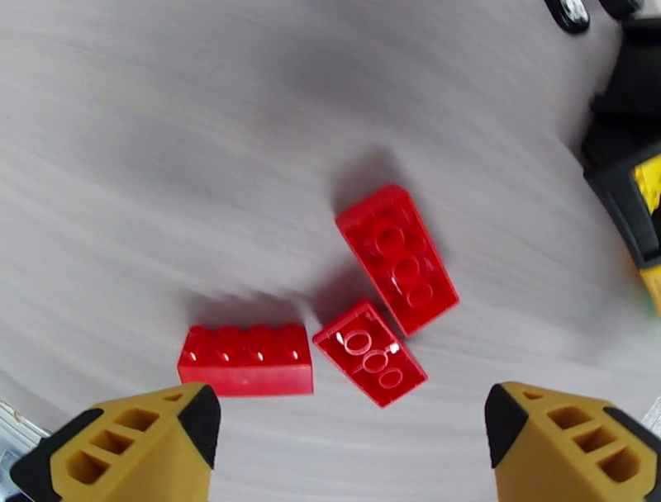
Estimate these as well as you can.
Input: From the camera's point of view, is the spot at pixel 407,396 more than 0.3m away? Reply YES or NO.
Output: NO
Input: At what distance from the camera does the spot at pixel 435,222 appear?
Output: 0.170m
Input: Is the spot at pixel 264,60 at less than 0.3m from the camera? Reply YES or NO.
Output: YES
Input: The spot at pixel 502,301 and the spot at pixel 98,209: which is further from the camera?
Output: the spot at pixel 502,301
